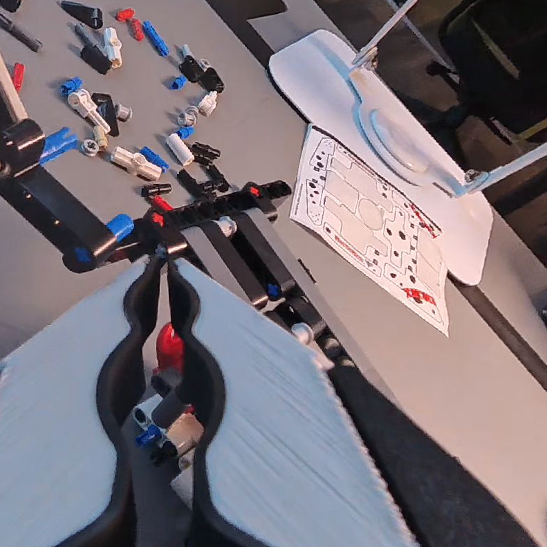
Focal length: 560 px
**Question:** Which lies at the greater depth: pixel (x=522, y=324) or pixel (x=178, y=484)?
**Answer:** pixel (x=522, y=324)

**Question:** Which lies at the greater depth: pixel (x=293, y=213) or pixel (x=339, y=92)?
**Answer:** pixel (x=339, y=92)

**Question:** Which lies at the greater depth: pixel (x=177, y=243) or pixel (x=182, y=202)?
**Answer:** pixel (x=182, y=202)

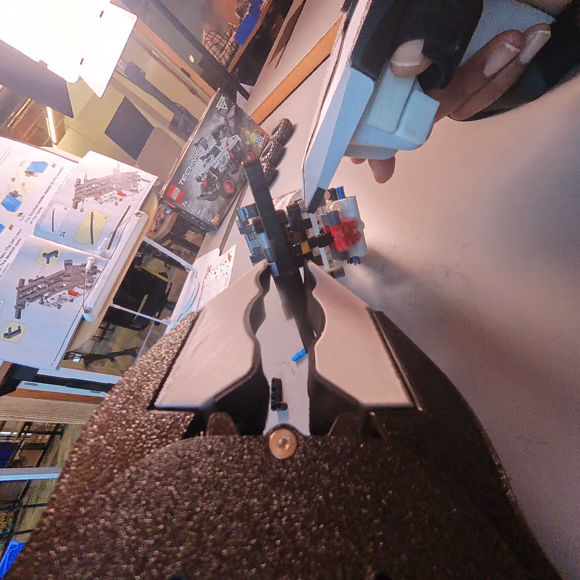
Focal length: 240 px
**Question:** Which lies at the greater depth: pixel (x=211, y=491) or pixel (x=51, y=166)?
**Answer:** pixel (x=51, y=166)

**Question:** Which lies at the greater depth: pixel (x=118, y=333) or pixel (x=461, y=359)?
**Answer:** pixel (x=118, y=333)

